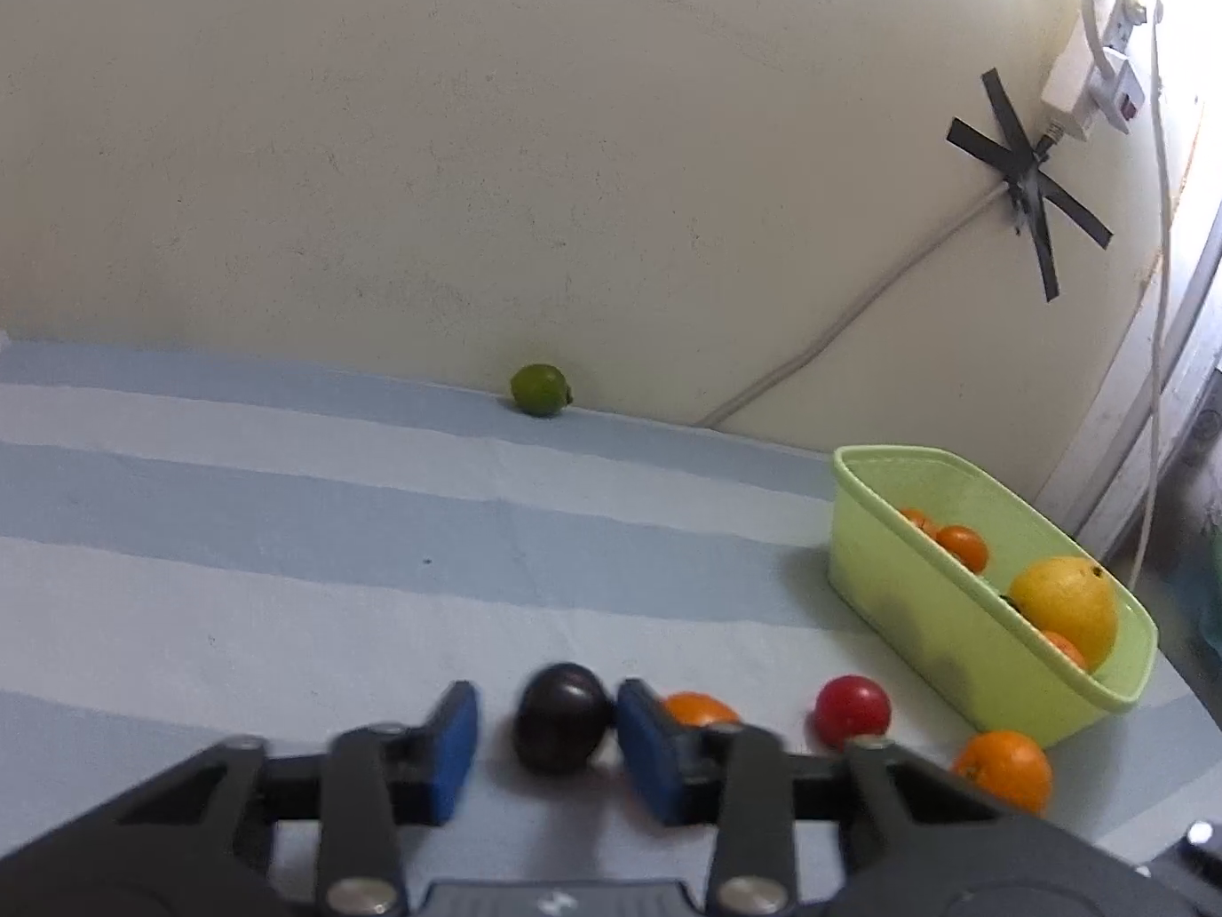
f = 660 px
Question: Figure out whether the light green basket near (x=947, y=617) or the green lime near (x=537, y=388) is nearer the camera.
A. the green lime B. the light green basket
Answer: B. the light green basket

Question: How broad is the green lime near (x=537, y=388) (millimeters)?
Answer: 29 mm.

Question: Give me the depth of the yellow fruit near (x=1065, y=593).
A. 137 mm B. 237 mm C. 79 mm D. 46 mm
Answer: B. 237 mm

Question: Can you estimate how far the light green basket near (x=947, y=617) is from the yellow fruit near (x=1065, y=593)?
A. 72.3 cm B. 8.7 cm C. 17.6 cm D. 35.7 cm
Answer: B. 8.7 cm

